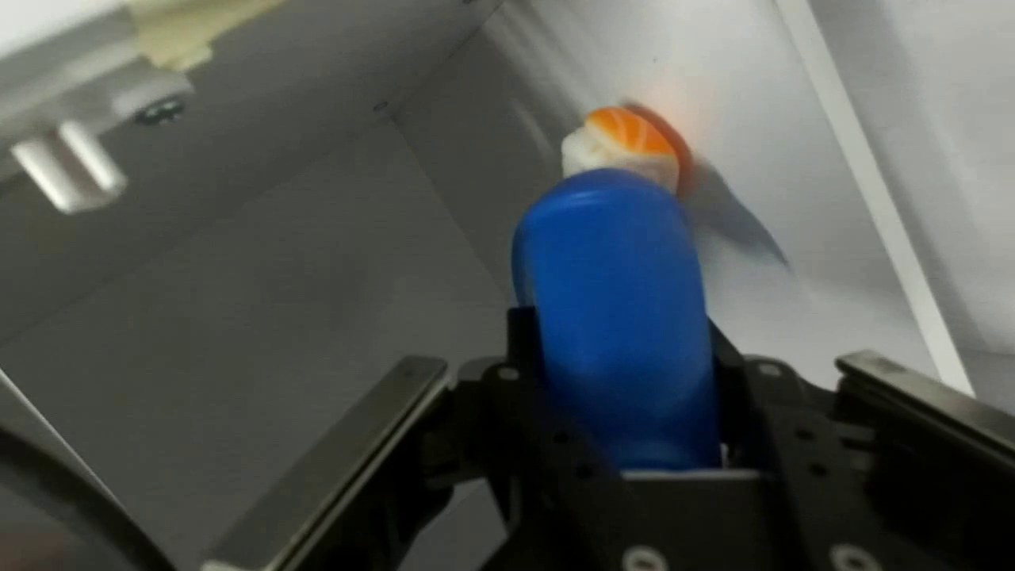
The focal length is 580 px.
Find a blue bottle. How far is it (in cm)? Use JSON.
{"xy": [607, 247], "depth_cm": 13.8}
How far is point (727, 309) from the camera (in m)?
0.209
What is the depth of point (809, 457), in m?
0.090
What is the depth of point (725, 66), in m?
0.153
